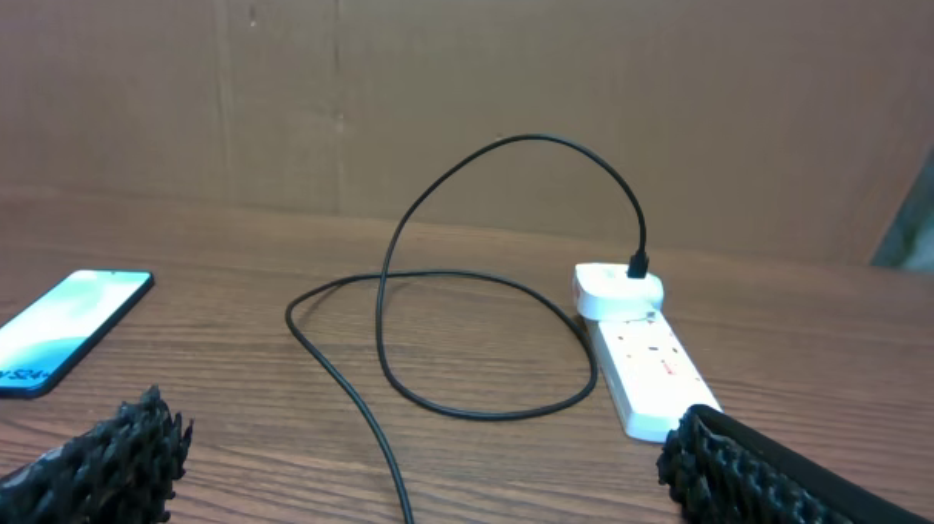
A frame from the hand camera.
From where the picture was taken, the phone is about 35.9 cm away.
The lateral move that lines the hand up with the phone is 30.0 cm to the left.
